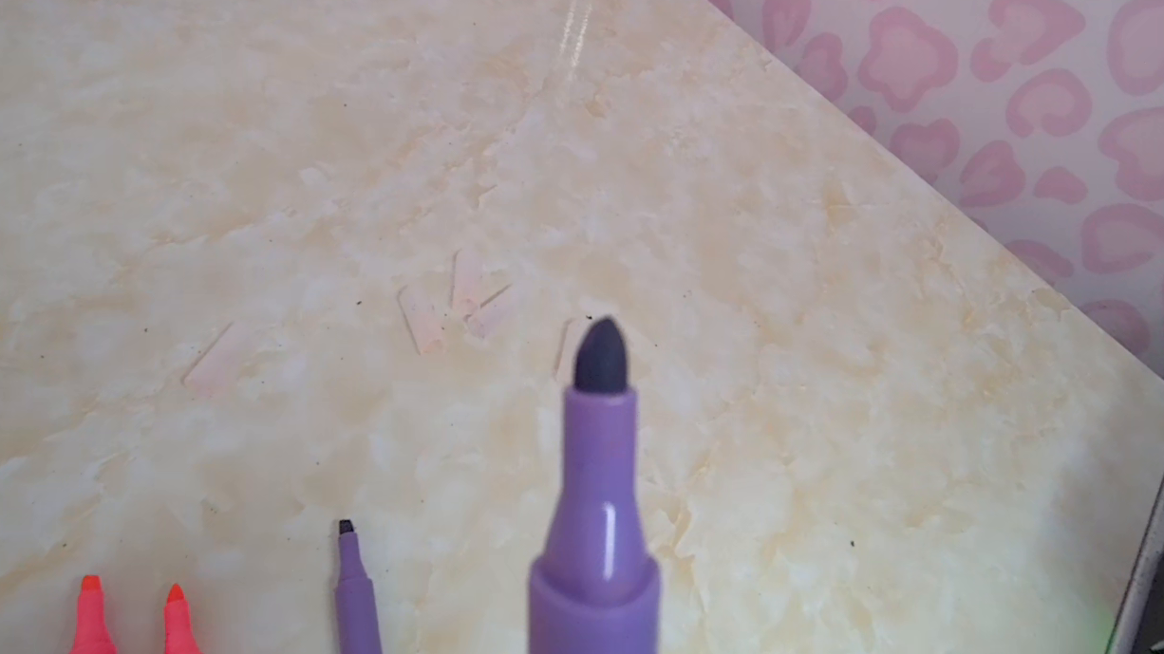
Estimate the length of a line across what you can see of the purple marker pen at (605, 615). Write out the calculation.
True span ≈ 1.3 cm
Edge pixels: (529, 614), (658, 616)
Apparent span = sqrt((658 - 529)^2 + (616 - 614)^2) = 129 px
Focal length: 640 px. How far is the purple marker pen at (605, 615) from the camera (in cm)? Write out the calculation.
Distance = focal length * true span / apparent span = 640 * 1.3 / 129 = 6.4 cm
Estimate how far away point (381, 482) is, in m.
0.298
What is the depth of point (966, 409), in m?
0.431
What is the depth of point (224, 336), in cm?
31.6
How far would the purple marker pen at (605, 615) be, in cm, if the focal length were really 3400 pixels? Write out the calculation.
Distance = focal length * true span / apparent span = 3400 * 1.3 / 129 = 34.3 cm
